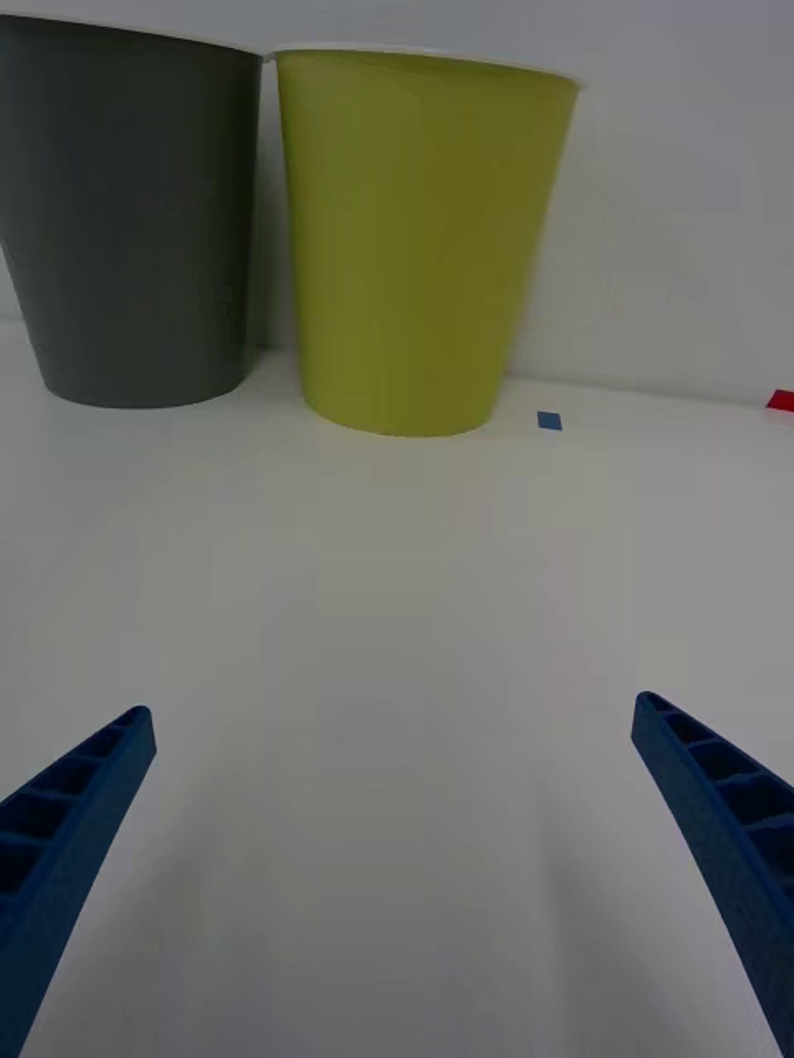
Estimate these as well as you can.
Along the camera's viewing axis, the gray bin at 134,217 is 40 cm out.
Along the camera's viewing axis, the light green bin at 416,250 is 40 cm out.
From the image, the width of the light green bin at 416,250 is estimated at 17 cm.
